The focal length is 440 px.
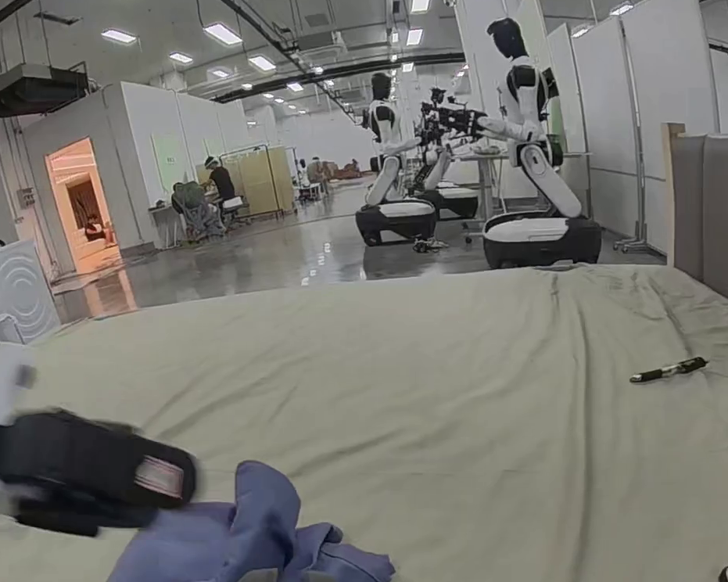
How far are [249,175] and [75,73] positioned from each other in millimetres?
3679

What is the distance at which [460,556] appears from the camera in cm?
31.0

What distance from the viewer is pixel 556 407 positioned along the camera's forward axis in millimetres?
503

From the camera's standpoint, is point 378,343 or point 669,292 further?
point 669,292

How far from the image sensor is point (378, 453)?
45.7 cm

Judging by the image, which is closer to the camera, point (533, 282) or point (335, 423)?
point (335, 423)

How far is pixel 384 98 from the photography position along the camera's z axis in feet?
12.941

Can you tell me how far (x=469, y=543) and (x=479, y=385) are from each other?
0.904 ft

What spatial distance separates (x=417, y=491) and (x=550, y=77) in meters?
2.631

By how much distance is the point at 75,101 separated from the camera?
21.010 feet

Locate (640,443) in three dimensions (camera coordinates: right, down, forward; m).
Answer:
(0.309, 0.144, 0.414)

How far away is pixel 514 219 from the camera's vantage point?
9.175ft

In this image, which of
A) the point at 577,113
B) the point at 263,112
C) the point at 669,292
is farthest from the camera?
the point at 263,112

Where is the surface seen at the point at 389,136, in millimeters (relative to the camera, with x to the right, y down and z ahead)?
(252, -1377, 3882)

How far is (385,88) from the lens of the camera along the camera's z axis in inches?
154.36

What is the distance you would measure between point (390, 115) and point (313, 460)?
381.1 centimetres

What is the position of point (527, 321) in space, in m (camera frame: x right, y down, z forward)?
(0.297, 0.044, 0.784)

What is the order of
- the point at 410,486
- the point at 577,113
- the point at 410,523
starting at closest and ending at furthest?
the point at 410,523 → the point at 410,486 → the point at 577,113

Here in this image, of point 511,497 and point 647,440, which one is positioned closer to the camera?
point 511,497

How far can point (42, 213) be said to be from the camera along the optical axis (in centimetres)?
682.1

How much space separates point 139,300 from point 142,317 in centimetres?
310.2

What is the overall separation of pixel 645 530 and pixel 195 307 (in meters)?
1.157

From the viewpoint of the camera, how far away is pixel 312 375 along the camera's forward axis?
2.180 feet
